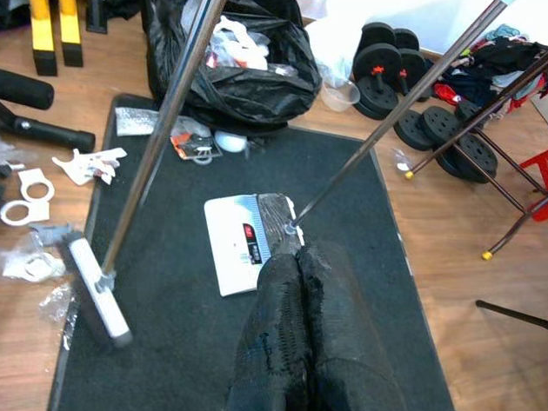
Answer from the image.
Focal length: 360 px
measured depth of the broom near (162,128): 0.44 metres.
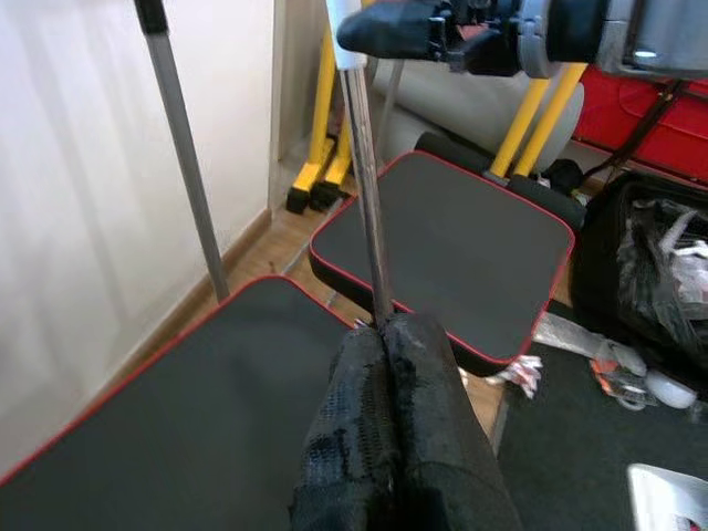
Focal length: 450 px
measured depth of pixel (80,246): 0.61 metres.
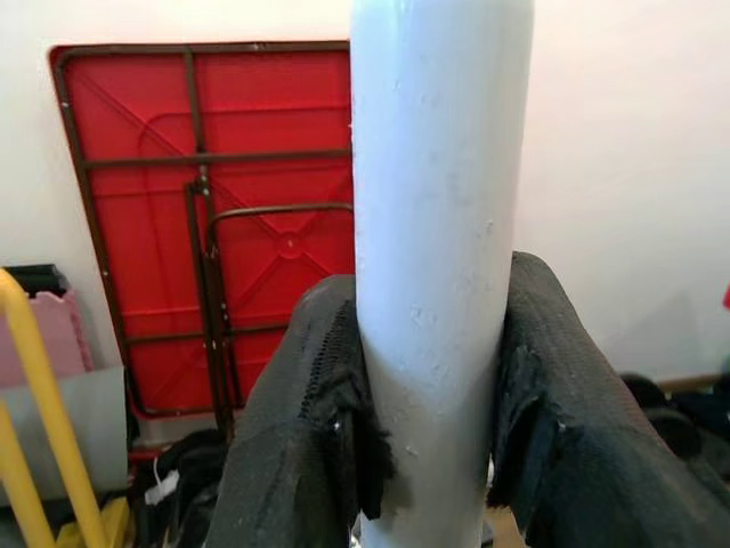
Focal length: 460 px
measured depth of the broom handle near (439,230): 0.06 metres.
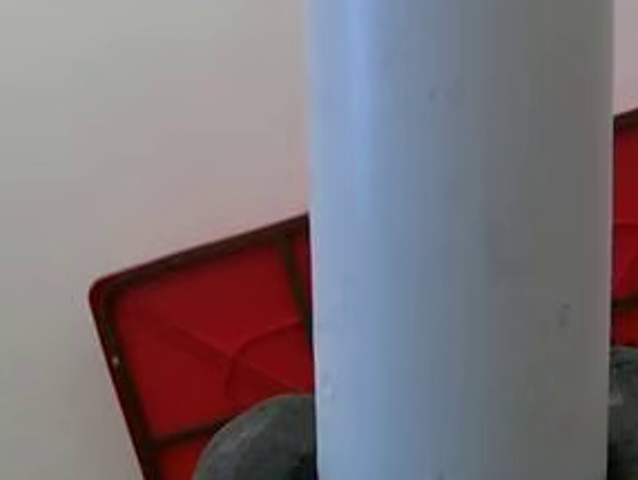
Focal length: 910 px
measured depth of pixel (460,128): 0.06 metres.
